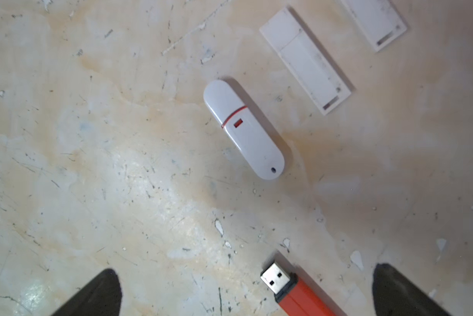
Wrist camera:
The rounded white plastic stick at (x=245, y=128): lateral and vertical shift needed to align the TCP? Adjust 0.1 cm to the left and 2.7 cm up.
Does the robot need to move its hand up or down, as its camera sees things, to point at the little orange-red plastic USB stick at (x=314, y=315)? Go down to aim at the little orange-red plastic USB stick at (x=314, y=315).
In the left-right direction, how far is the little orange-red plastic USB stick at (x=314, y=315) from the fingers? Roughly 3.6 cm to the right.
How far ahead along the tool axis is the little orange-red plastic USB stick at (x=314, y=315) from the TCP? Close to 2.0 cm.
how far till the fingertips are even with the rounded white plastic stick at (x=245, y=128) 6.4 cm in the pointing direction.
